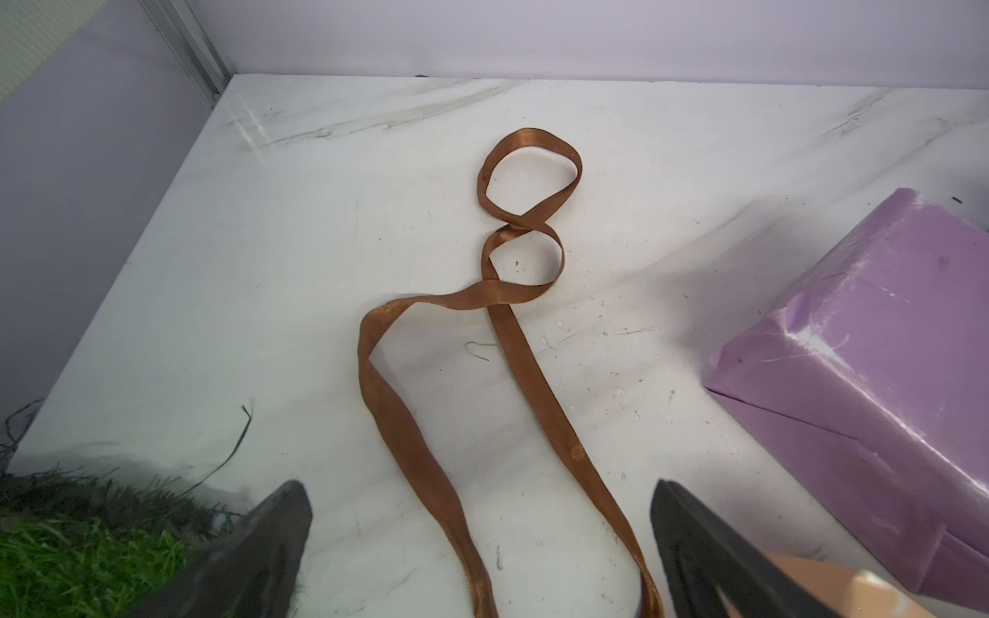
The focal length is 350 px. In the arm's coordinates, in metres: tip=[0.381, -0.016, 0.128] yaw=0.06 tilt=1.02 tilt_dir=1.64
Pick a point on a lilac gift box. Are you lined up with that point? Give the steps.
Lilac gift box: pixel (853, 380)
Where the gripper would land if it went straight down: (487, 516)
Offset right in the image ≈ 0.147 m
Offset up in the image ≈ 0.041 m
Image right, in the arm's axes = (cos(yaw), sin(yaw)) = (cos(0.06), sin(0.06)) = (0.998, 0.060)
Image up, in the arm's axes = (-sin(yaw), cos(yaw)) = (-0.060, 0.998)
Move = offset right × image right + offset up × image up = 0.147 × (0.998, 0.060) + 0.041 × (-0.060, 0.998) = (0.144, 0.050) m
Target = tip + move = (0.381, -0.016) + (0.144, 0.050) = (0.525, 0.034) m
Distance to move = √(0.144² + 0.050²) = 0.152 m
Lined up (within 0.02 m)? 0.152 ≥ 0.02, so no
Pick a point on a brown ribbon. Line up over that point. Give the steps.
Brown ribbon: pixel (492, 292)
Where the gripper would land if it went straight down: (487, 516)
Offset right in the image ≈ 0.003 m
Offset up in the image ≈ 0.123 m
Image right, in the arm's axes = (cos(yaw), sin(yaw)) = (cos(0.06), sin(0.06)) = (0.998, 0.060)
Image up, in the arm's axes = (-sin(yaw), cos(yaw)) = (-0.060, 0.998)
Move = offset right × image right + offset up × image up = 0.003 × (0.998, 0.060) + 0.123 × (-0.060, 0.998) = (-0.004, 0.123) m
Target = tip + move = (0.381, -0.016) + (-0.004, 0.123) = (0.377, 0.107) m
Distance to move = √((-0.004)² + 0.123²) = 0.123 m
Lined up before the move (within 0.02 m)? 0.123 ≥ 0.02, so no
